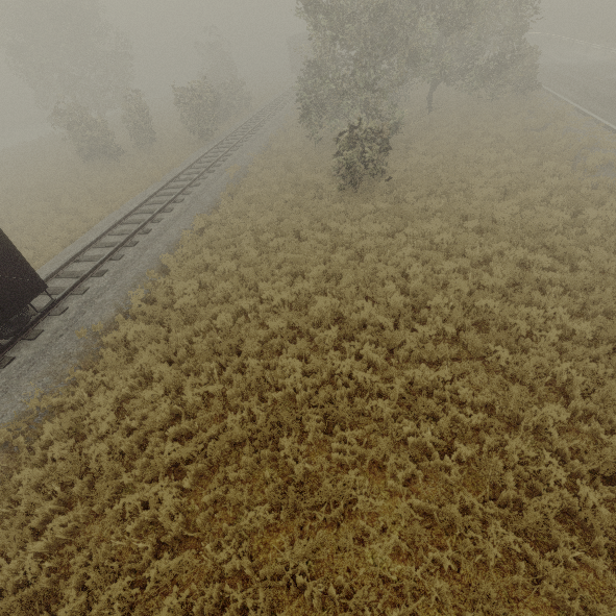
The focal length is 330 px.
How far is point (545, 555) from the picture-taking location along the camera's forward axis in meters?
4.88

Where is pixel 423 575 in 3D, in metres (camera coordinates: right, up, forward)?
(1.76, -4.06, 4.99)

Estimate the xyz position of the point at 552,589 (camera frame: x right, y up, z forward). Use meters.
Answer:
(3.36, -3.85, 4.46)

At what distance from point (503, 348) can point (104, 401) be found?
9375 millimetres

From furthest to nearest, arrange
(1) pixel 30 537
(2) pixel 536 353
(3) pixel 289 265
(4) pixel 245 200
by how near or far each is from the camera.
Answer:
(4) pixel 245 200 > (3) pixel 289 265 > (2) pixel 536 353 > (1) pixel 30 537

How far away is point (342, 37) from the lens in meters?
17.0

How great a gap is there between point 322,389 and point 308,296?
365 centimetres

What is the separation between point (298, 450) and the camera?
267 inches

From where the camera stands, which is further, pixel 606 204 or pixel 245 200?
pixel 245 200

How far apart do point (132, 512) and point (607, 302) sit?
11508mm

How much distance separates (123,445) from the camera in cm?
708

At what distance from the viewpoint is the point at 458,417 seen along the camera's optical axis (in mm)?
6598

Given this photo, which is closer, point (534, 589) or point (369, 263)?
point (534, 589)

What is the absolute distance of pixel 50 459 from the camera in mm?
7175

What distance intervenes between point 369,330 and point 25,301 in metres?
9.20

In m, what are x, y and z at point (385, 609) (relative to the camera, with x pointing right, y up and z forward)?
(1.12, -4.37, 4.78)

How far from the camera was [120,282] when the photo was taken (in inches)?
468

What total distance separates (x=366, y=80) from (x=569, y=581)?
1934 centimetres

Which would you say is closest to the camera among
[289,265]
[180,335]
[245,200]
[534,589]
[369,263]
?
[534,589]

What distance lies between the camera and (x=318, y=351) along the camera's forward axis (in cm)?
871

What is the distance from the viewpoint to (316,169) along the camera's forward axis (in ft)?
61.1

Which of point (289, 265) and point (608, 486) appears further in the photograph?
point (289, 265)

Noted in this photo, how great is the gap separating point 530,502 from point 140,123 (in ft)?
105
